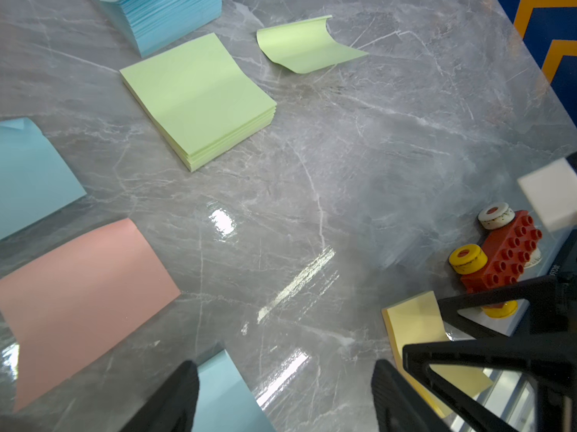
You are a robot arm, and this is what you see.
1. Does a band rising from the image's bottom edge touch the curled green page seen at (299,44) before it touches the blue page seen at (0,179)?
No.
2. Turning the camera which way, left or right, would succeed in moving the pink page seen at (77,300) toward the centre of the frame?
Left.
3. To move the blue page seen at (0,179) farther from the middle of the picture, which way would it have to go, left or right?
Left.
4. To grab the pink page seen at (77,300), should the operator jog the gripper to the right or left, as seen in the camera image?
Left.
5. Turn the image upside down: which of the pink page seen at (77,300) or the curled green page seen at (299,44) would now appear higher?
The pink page.
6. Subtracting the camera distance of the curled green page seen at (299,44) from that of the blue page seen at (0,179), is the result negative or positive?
Negative.
